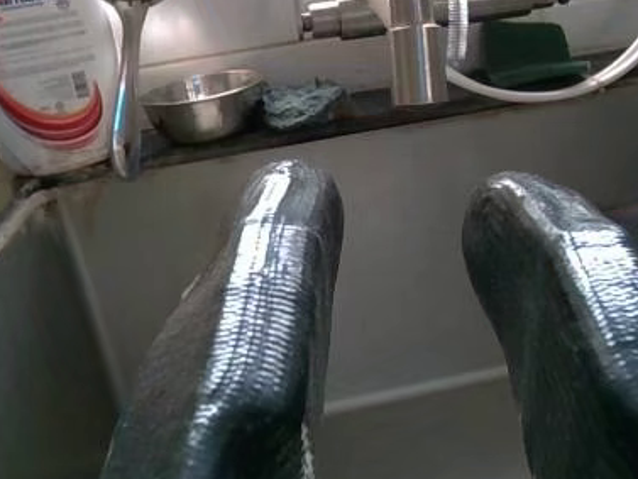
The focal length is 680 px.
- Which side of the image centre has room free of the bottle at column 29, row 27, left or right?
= right
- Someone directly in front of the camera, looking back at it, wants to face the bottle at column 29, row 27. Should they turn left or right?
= right
